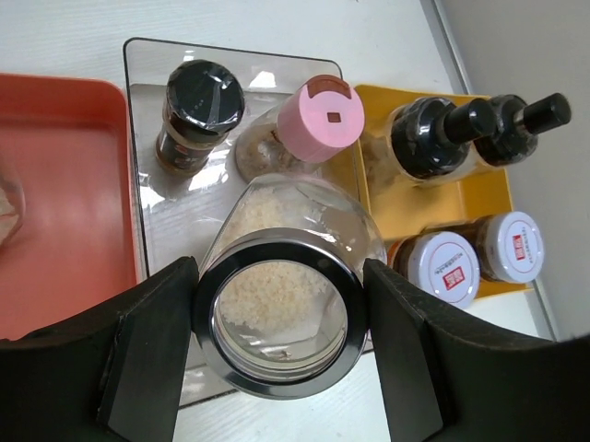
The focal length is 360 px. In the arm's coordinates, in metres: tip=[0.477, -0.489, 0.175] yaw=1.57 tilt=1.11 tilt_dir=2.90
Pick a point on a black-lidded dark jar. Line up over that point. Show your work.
Black-lidded dark jar: pixel (204, 103)
Where the gripper would land: (283, 265)
Error right in the picture ≈ -0.028 m
Error up in the picture ≈ 0.083 m
Picture right, in the arm's axes = (cos(yaw), sin(yaw)) = (cos(1.57), sin(1.57)) = (0.001, 1.000)
Picture up, in the arm's axes = (-sin(yaw), cos(yaw)) = (-1.000, 0.001)
Move = error right · picture right + error up · picture up = -0.028 · (0.001, 1.000) + 0.083 · (-1.000, 0.001) = (-0.083, -0.028) m
New position = tip + move = (0.477, -0.489) + (-0.083, -0.028) = (0.394, -0.517) m
Distance to move = √((-0.083)² + (-0.028)²) = 0.088 m
Already lined up (within 0.02 m)? 0.088 ≥ 0.02, so no
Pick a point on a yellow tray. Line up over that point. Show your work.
Yellow tray: pixel (402, 211)
Where the gripper would land: (283, 265)
Error right in the picture ≈ 0.192 m
Error up in the picture ≈ 0.067 m
Picture right, in the arm's axes = (cos(yaw), sin(yaw)) = (cos(1.57), sin(1.57)) = (0.001, 1.000)
Picture up, in the arm's axes = (-sin(yaw), cos(yaw)) = (-1.000, 0.001)
Move = error right · picture right + error up · picture up = 0.192 · (0.001, 1.000) + 0.067 · (-1.000, 0.001) = (-0.067, 0.192) m
New position = tip + move = (0.477, -0.489) + (-0.067, 0.192) = (0.410, -0.297) m
Distance to move = √((-0.067)² + 0.192²) = 0.203 m
Already lined up (within 0.02 m)? 0.203 ≥ 0.02, so no
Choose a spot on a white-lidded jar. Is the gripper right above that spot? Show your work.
White-lidded jar: pixel (437, 261)
Where the gripper would land: (283, 265)
Error right in the picture ≈ 0.142 m
Error up in the picture ≈ 0.008 m
Picture right, in the arm's axes = (cos(yaw), sin(yaw)) = (cos(1.57), sin(1.57)) = (0.001, 1.000)
Picture up, in the arm's axes = (-sin(yaw), cos(yaw)) = (-1.000, 0.001)
Move = error right · picture right + error up · picture up = 0.142 · (0.001, 1.000) + 0.008 · (-1.000, 0.001) = (-0.008, 0.142) m
New position = tip + move = (0.477, -0.489) + (-0.008, 0.142) = (0.469, -0.347) m
Distance to move = √((-0.008)² + 0.142²) = 0.142 m
Lined up (within 0.02 m)? 0.142 ≥ 0.02, so no
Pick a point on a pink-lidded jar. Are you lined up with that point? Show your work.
Pink-lidded jar: pixel (318, 122)
Where the gripper would land: (283, 265)
Error right in the picture ≈ 0.037 m
Error up in the picture ≈ 0.085 m
Picture right, in the arm's axes = (cos(yaw), sin(yaw)) = (cos(1.57), sin(1.57)) = (0.001, 1.000)
Picture up, in the arm's axes = (-sin(yaw), cos(yaw)) = (-1.000, 0.001)
Move = error right · picture right + error up · picture up = 0.037 · (0.001, 1.000) + 0.085 · (-1.000, 0.001) = (-0.085, 0.037) m
New position = tip + move = (0.477, -0.489) + (-0.085, 0.037) = (0.392, -0.452) m
Distance to move = √((-0.085)² + 0.037²) = 0.093 m
Lined up (within 0.02 m)? 0.093 ≥ 0.02, so no
